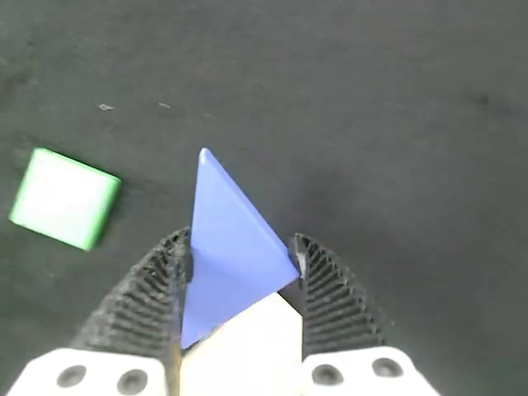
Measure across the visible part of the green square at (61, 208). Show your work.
Physical size ≈ 3.6 cm
Edges: (50, 237), (80, 161)
Apparent size = sqrt((80 - 50)^2 + (237 - 161)^2) = 82 px
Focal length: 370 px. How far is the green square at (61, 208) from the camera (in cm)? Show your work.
Distance = focal length * physical size / apparent size = 370 * 3.6 / 82 = 16.2 cm
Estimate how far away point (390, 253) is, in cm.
18.8
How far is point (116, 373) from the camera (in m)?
0.071
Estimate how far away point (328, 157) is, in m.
0.179
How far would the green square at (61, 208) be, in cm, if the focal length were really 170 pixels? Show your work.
Distance = focal length * physical size / apparent size = 170 * 3.6 / 82 = 7.5 cm
